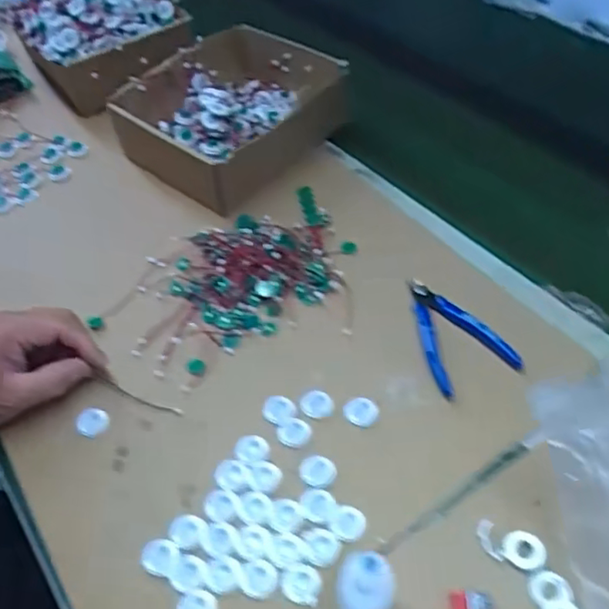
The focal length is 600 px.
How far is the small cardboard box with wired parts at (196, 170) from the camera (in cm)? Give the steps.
Edges: (146, 170), (307, 46)
True span: about 22.9 cm
Span in the image = sqrt((307 - 146)^2 + (170 - 46)^2) = 203 px
Distance from the camera = focal length * true span / span in the image = 600 * 22.9 / 203 = 67.7 cm
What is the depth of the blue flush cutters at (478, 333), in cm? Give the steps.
Edges: (408, 281), (454, 394)
True span: about 10.1 cm
Span in the image = sqrt((454 - 408)^2 + (394 - 281)^2) = 122 px
Distance from the camera = focal length * true span / span in the image = 600 * 10.1 / 122 = 49.7 cm
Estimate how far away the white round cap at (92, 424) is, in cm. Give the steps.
Edges: (75, 422), (110, 422)
True span: about 2.7 cm
Span in the image = 110 - 75 = 35 px
Distance from the camera = focal length * true span / span in the image = 600 * 2.7 / 35 = 46.3 cm
